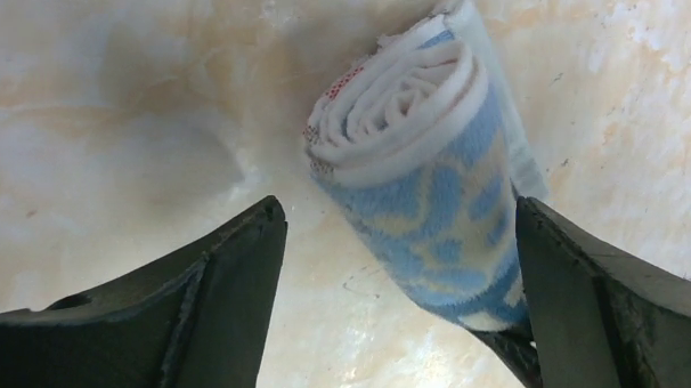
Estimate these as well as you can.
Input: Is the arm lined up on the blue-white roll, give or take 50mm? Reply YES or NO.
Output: YES
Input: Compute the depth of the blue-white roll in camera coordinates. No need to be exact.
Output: Estimated at 133mm.
